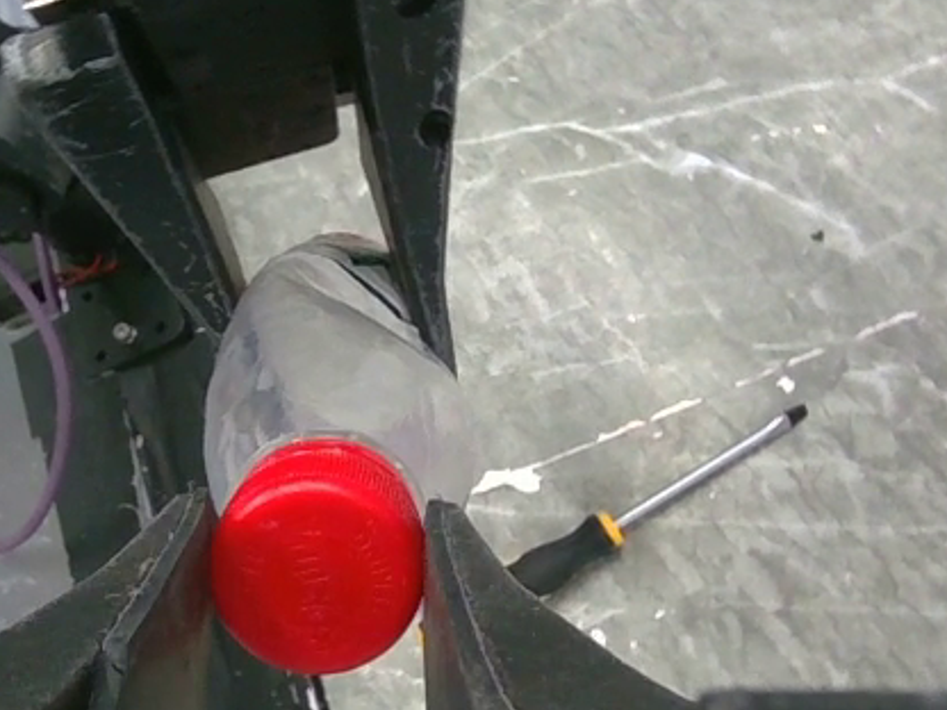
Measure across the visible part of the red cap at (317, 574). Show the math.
True span ≈ 3.4 cm
Opposite edges: (317, 438), (317, 674)
Span in pixels = 674 - 438 = 236 px
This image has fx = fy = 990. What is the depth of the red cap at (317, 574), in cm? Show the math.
Depth = focal length * true span / span in pixels = 990 * 3.4 / 236 = 14.3 cm
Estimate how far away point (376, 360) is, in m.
0.203
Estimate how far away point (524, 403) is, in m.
0.485
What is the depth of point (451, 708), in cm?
9.8
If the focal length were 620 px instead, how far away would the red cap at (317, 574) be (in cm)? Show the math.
Depth = focal length * true span / span in pixels = 620 * 3.4 / 236 = 8.9 cm
